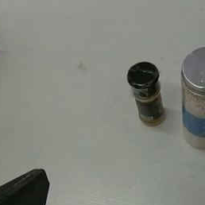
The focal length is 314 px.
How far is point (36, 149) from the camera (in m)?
0.481
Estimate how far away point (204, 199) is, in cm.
41.2
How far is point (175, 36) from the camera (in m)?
0.543
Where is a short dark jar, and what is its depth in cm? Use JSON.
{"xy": [146, 92], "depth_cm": 39.3}
